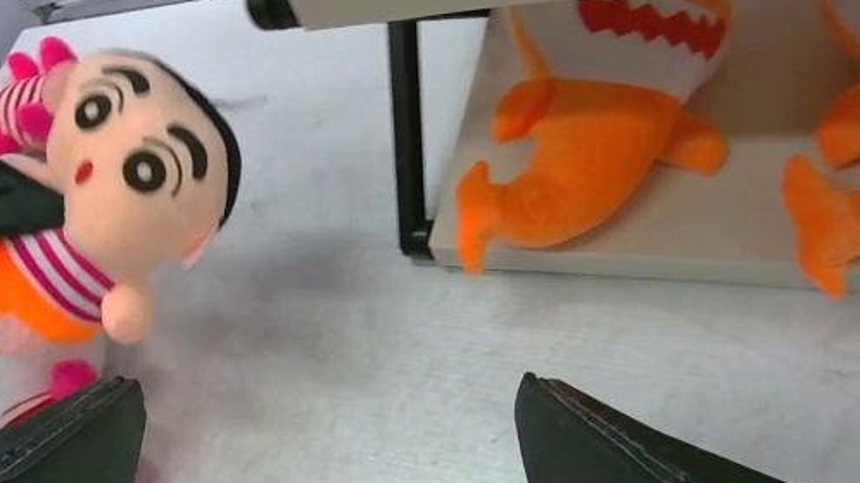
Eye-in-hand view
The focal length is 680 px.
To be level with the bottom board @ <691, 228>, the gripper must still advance 183 mm.
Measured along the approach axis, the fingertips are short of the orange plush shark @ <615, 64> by 239 mm.
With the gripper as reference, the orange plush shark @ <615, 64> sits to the right.
